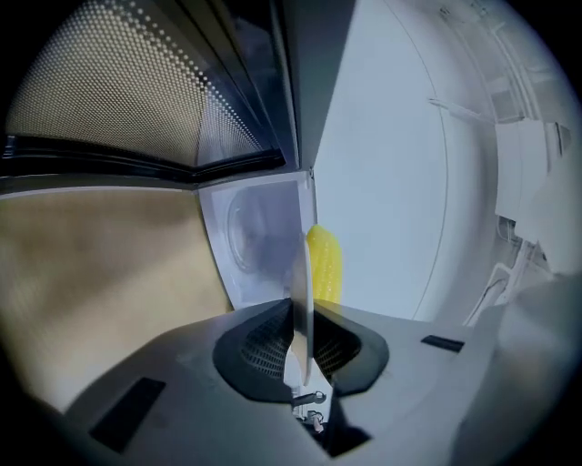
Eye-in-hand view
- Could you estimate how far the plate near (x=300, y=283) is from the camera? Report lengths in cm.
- 10 centimeters
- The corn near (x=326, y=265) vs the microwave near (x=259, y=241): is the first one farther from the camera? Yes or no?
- no
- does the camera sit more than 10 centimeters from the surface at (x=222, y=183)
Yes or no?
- yes
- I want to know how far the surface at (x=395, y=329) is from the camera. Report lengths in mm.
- 51 millimeters
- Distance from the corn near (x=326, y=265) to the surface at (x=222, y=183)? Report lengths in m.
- 0.22 meters
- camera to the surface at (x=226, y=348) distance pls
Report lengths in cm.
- 5 centimeters
